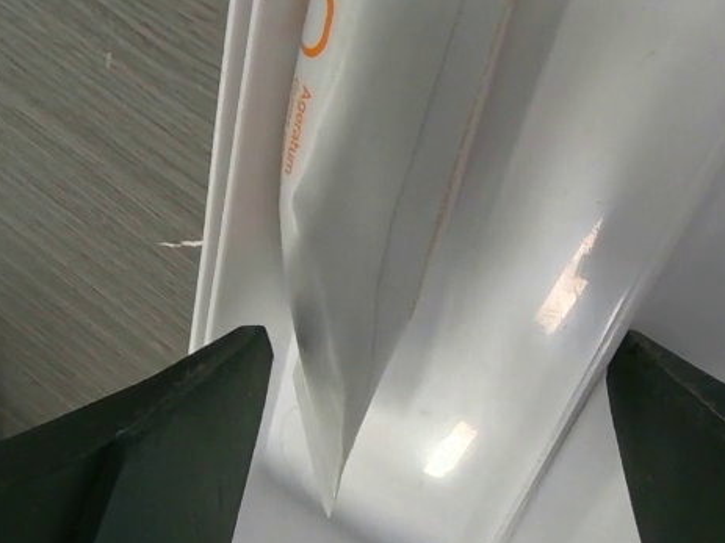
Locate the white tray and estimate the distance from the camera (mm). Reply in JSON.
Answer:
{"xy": [234, 108], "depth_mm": 181}

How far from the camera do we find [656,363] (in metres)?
0.109

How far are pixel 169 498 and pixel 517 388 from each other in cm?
9.2

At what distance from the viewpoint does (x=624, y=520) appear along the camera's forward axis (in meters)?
0.163

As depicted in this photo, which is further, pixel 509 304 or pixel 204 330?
pixel 204 330

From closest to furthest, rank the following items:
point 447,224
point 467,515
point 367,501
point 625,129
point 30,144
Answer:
1. point 625,129
2. point 447,224
3. point 467,515
4. point 367,501
5. point 30,144

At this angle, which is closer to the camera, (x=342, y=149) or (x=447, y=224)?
(x=342, y=149)

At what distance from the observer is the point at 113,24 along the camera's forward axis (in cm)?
19.2

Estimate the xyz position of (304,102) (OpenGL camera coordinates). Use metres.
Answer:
(-0.010, 0.031, -0.127)

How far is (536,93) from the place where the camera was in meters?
0.133

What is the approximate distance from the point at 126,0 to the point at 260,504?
151mm

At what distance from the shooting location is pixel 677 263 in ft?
0.431

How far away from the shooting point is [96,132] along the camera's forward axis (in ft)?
0.698

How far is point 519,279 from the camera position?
0.499ft

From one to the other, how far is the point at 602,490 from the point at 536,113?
95 mm

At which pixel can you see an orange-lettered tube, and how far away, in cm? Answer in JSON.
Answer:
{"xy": [370, 108], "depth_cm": 12.3}

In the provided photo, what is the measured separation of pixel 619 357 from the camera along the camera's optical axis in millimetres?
131

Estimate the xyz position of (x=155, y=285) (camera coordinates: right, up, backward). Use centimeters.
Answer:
(-6.6, -0.4, -22.8)
